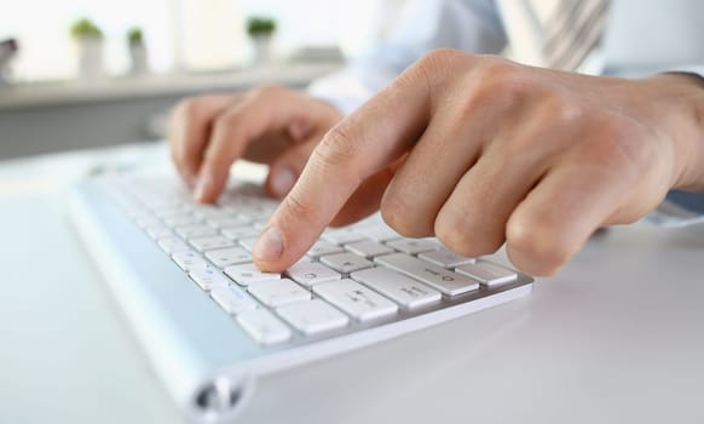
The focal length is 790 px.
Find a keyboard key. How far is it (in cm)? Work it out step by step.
Location: (428, 274)
Edge pixels: (379, 257), (477, 288)
Size in pixels = √((477 − 379)² + (288 − 257)²) = 103 px
Actual size ≈ 3.6 cm
Distance = focal length × actual size / size in pixels = 790 × 3.6 / 103 = 27.6 cm
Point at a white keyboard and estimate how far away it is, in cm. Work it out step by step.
Location: (250, 304)
Edge pixels: (98, 268), (526, 293)
Size in pixels = √((526 − 98)² + (293 − 268)²) = 429 px
Actual size ≈ 14.5 cm
Distance = focal length × actual size / size in pixels = 790 × 14.5 / 429 = 26.7 cm
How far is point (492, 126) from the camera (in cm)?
26.7
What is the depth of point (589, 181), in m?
0.245
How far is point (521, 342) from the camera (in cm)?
25.6
